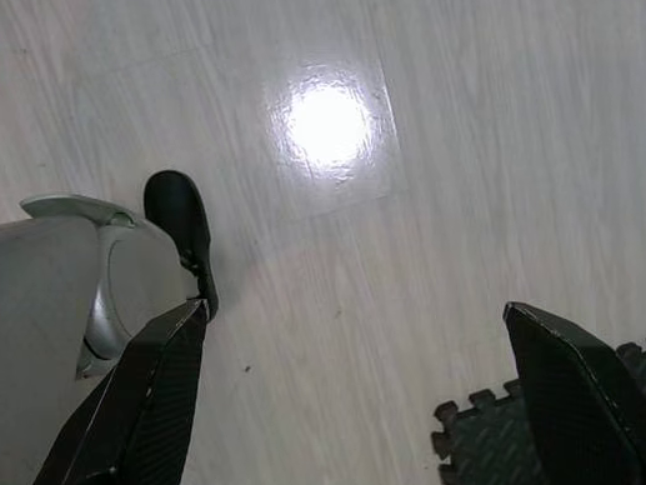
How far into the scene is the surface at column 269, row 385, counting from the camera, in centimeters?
63.6 centimeters.
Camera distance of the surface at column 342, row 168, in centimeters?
61.4 centimeters.
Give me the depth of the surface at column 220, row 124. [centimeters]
59.1 centimeters.
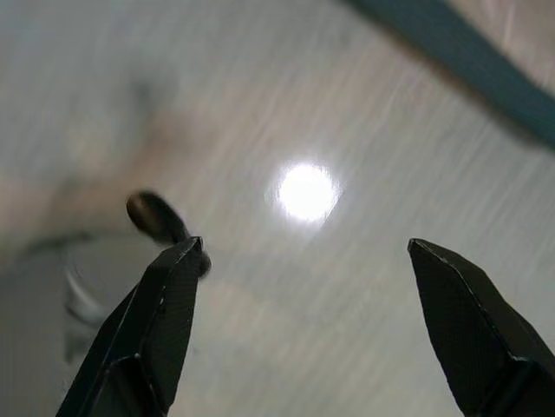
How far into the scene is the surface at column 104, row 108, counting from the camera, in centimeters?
54.8 centimeters.
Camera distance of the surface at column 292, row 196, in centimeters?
60.8 centimeters.
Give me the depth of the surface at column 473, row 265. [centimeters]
9.1 centimeters.
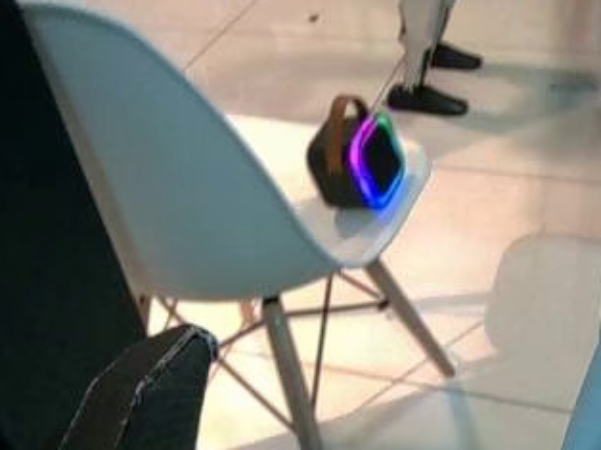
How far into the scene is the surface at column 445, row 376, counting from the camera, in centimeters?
113.4 centimeters.
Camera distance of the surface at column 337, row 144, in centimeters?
82.3 centimeters.
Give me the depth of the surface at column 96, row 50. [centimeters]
52.7 centimeters.
